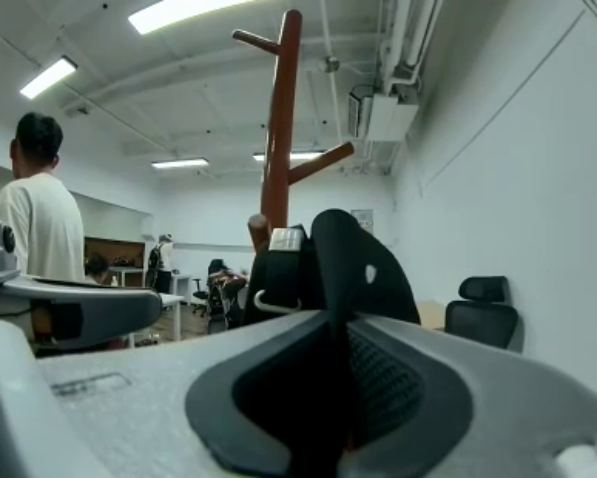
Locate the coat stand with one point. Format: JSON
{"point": [281, 124]}
